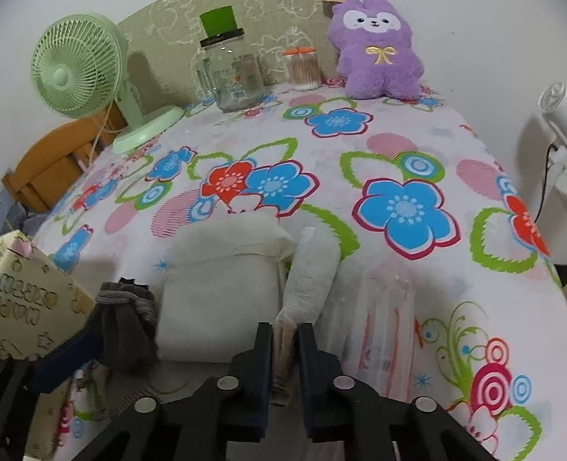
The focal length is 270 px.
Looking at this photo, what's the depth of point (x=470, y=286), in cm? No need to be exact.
13
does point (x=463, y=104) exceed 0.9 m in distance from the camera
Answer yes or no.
no
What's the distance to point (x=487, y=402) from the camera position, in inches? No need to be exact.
3
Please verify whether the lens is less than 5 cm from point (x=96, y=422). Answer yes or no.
no
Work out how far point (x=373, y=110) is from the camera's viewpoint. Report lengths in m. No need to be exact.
0.31
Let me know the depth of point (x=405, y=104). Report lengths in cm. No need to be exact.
32
